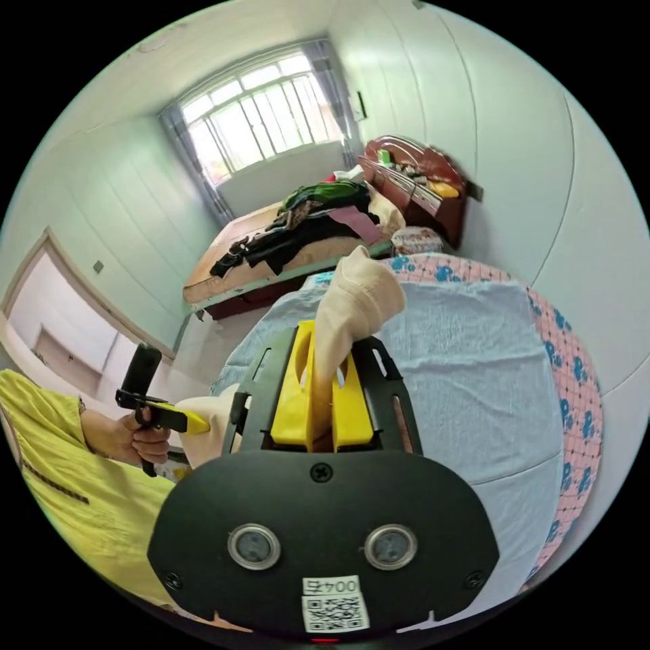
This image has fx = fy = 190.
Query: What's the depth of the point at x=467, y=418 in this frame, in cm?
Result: About 25.4 centimetres.
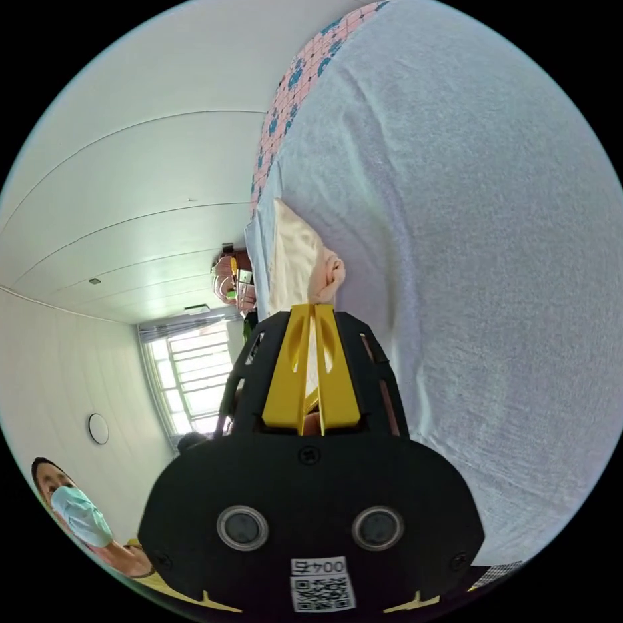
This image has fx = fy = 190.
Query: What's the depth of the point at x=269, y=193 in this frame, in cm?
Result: About 43.7 centimetres.
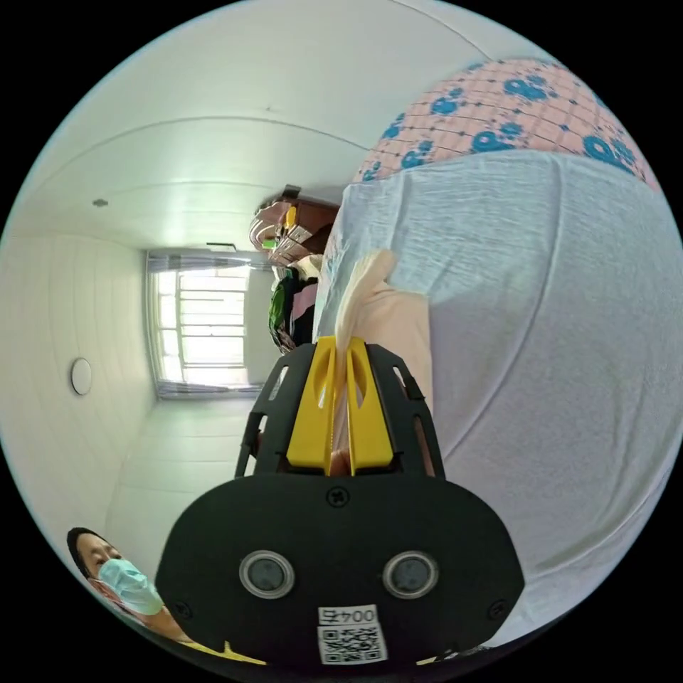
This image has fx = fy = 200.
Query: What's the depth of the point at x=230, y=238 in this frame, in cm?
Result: About 177.2 centimetres.
